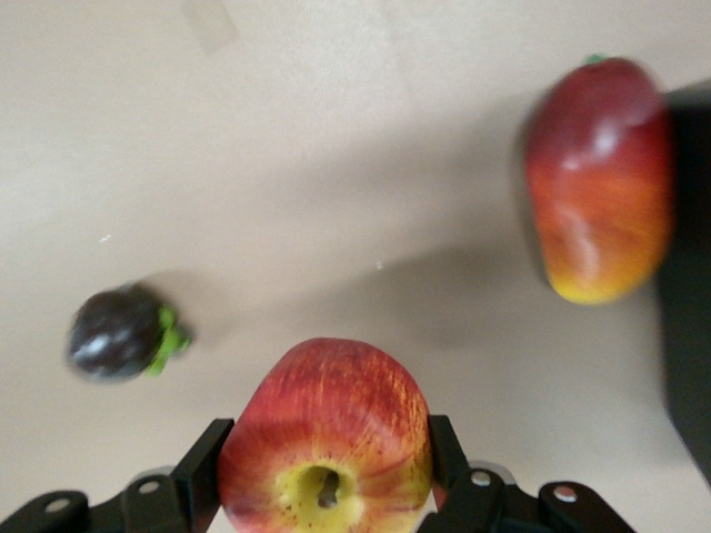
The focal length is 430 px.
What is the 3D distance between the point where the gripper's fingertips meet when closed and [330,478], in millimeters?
35

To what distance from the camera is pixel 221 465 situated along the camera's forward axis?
0.134 metres

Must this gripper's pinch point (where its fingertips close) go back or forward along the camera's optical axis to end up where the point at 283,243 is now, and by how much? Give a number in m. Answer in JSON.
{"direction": "forward", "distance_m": 0.118}

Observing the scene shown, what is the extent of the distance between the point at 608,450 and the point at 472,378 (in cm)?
11.7

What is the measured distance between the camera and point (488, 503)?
10.0 centimetres

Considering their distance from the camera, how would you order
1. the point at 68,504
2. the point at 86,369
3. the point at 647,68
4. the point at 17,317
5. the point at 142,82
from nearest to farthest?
1. the point at 68,504
2. the point at 647,68
3. the point at 142,82
4. the point at 86,369
5. the point at 17,317

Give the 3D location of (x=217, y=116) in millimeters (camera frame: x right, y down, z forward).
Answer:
(-84, -92, 254)

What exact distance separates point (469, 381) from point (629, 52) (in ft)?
0.710

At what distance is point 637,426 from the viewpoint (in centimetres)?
30.2

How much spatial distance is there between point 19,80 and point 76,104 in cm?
3.7

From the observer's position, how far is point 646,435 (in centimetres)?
30.4

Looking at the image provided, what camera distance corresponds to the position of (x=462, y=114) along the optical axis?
23.7cm

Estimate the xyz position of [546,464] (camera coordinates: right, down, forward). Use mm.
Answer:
(143, 148, 326)

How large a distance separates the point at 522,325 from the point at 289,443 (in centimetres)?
20.6

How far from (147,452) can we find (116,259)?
18.9 centimetres

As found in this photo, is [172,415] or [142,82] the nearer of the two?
[142,82]

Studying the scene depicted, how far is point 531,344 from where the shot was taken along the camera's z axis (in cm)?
28.7

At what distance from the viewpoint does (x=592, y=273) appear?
211mm

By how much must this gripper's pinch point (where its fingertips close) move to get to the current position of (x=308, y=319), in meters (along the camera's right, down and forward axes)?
(-0.025, -0.029, 0.139)

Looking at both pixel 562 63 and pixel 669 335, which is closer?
pixel 562 63

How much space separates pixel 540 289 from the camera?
271 mm

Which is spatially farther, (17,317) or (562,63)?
(17,317)

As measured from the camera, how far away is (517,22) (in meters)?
0.216

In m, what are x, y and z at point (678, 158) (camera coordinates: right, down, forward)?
(0.138, -0.049, 0.184)

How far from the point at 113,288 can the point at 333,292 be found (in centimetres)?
16.6

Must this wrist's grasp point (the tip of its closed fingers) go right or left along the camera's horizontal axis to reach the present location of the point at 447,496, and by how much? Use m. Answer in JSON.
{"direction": "right", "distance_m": 0.032}

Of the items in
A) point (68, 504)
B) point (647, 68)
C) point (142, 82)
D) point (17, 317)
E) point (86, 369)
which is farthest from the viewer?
point (17, 317)
